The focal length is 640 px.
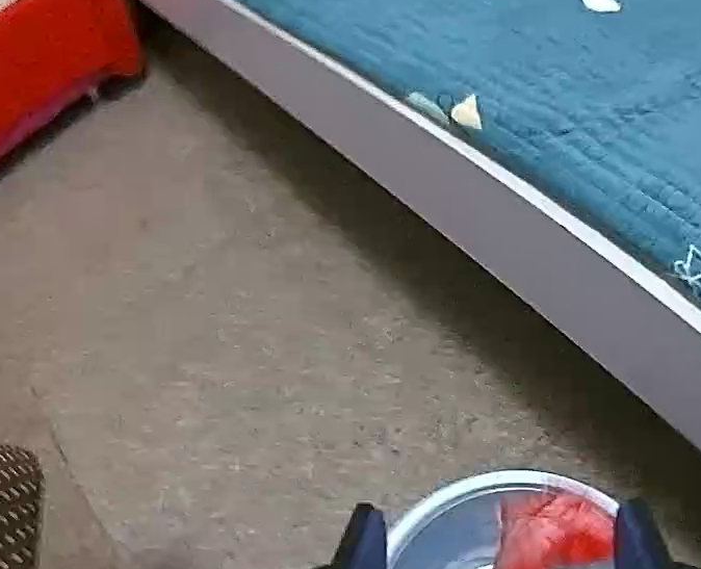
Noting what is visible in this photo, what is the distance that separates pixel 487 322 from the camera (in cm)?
87.1

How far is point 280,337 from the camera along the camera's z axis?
91.6cm

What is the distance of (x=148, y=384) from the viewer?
35.82 inches

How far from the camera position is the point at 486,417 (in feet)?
2.586

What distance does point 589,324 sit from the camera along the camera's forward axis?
497 millimetres

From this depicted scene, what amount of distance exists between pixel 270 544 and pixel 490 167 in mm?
520

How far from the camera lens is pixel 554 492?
1.567 ft

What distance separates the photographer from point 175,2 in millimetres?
942

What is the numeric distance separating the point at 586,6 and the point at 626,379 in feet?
1.248

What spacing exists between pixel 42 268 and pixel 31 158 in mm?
367

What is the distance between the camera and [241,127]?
3.999ft

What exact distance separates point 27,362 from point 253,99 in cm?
66.2

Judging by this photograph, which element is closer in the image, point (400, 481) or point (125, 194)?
point (400, 481)

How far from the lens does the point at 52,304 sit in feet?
3.426

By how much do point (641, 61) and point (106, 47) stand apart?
3.740 feet

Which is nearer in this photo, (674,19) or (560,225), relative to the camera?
(560,225)

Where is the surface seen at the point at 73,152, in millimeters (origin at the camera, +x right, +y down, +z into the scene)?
(-616, -294, 1292)

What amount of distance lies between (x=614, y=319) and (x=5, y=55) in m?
1.237

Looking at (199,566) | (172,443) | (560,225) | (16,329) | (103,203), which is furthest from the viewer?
(103,203)

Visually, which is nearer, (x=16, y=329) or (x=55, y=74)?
(x=16, y=329)

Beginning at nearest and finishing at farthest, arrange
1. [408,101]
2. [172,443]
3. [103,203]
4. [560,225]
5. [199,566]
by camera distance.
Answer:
1. [560,225]
2. [408,101]
3. [199,566]
4. [172,443]
5. [103,203]

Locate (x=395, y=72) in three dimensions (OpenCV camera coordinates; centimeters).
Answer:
(3.4, -19.3, 56.2)

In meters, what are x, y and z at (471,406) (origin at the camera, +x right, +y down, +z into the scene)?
(0.154, 0.156, 0.803)
